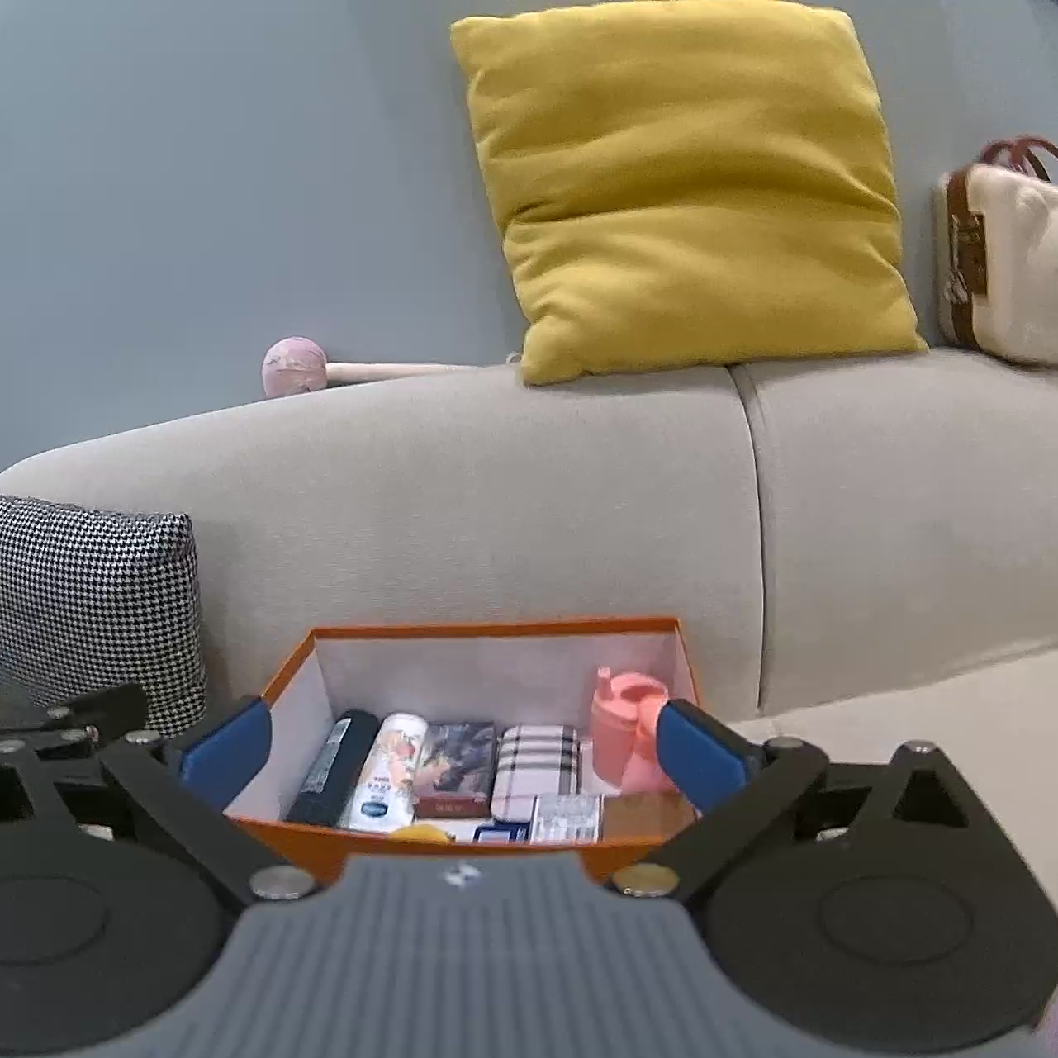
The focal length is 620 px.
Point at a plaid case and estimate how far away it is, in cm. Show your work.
Location: (537, 765)
Endpoints: (497, 773), (583, 776)
Apparent size = √((583 - 497)² + (776 - 773)²) = 86 px
Physical size ≈ 6.4 cm
Depth = focal length × physical size / apparent size = 620 × 6.4 / 86 = 46.1 cm
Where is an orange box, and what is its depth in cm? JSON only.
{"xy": [502, 630], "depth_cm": 45.7}
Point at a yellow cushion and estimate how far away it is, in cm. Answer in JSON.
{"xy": [692, 182], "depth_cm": 43.6}
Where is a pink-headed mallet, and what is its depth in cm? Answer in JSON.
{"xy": [296, 368], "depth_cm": 62.1}
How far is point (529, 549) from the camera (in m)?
0.495
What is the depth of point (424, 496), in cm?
50.5
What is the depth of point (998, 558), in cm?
44.3
